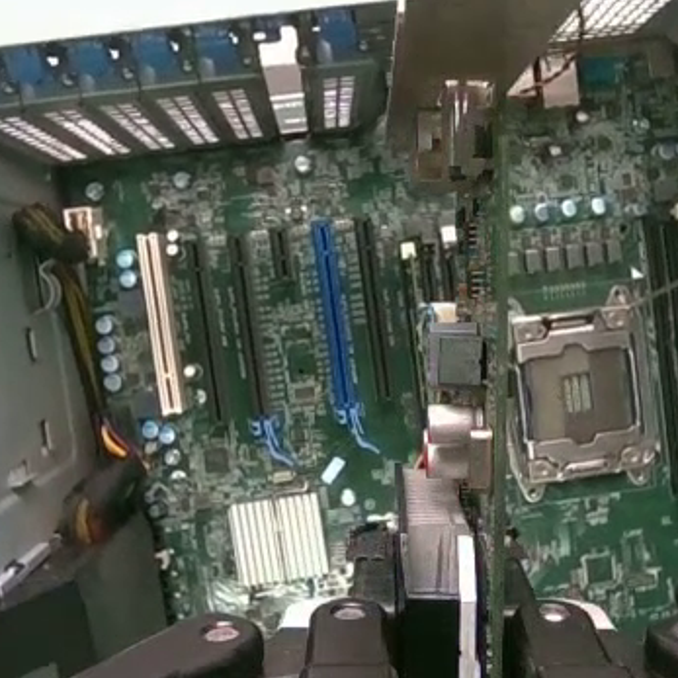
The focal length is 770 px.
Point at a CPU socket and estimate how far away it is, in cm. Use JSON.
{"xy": [581, 362], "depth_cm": 38.6}
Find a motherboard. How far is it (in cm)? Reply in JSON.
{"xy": [268, 282], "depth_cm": 37.6}
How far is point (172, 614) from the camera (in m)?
0.38
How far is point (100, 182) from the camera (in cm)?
36.8
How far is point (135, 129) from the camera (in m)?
0.32
